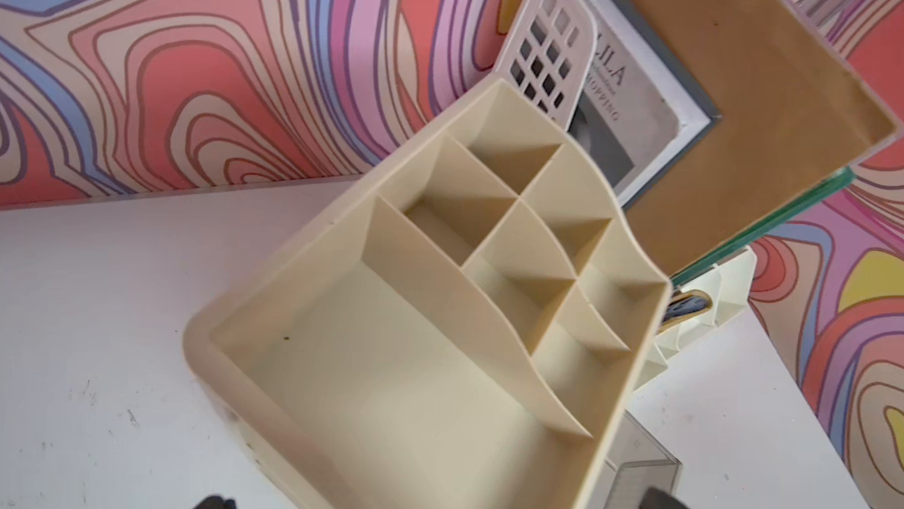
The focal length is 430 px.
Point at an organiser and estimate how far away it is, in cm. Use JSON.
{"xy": [423, 358], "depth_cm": 21.0}
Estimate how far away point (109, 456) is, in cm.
34.4
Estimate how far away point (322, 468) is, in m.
0.137
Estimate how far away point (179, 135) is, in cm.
42.1
